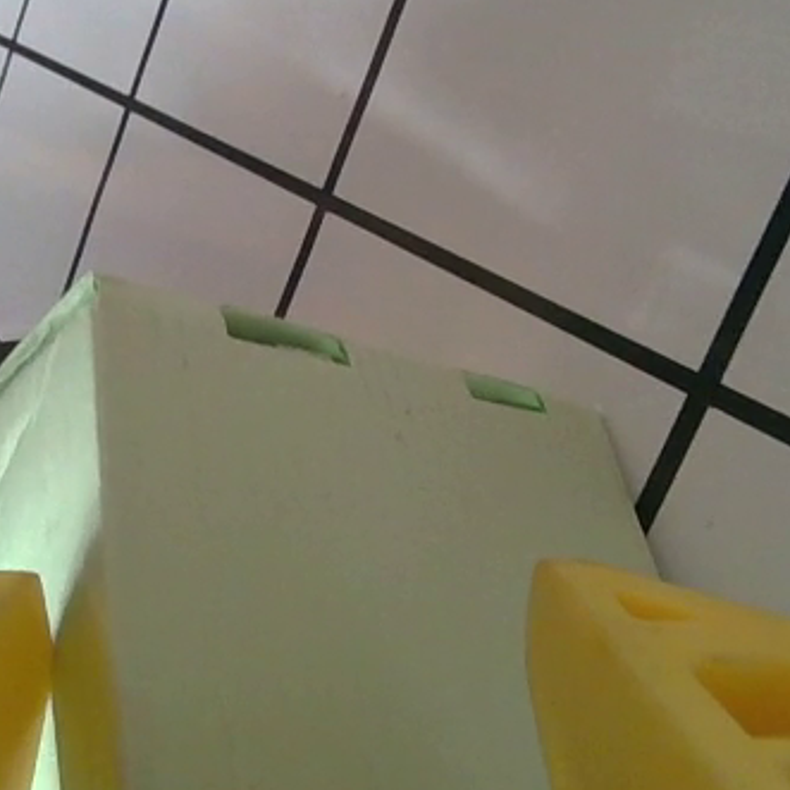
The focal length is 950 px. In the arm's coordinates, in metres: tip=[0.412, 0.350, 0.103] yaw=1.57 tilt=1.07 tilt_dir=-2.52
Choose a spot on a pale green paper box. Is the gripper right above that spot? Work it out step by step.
Pale green paper box: at (313, 614)
Where the gripper would land: (314, 614)
Offset right in the image ≈ -0.004 m
Offset up in the image ≈ 0.000 m
Image right, in the arm's axes = (cos(yaw), sin(yaw)) = (cos(1.57), sin(1.57)) = (0.001, 1.000)
Image up, in the arm's axes = (-sin(yaw), cos(yaw)) = (-1.000, 0.001)
Move = offset right × image right + offset up × image up = -0.004 × (0.001, 1.000) + 0.000 × (-1.000, 0.001) = (0.000, -0.004) m
Goal = tip + move = (0.412, 0.350) + (0.000, -0.004) = (0.412, 0.346) m
Length of the move = √(0.000² + (-0.004)²) = 0.004 m
Lined up (within 0.02 m)? 0.004 < 0.02, so yes
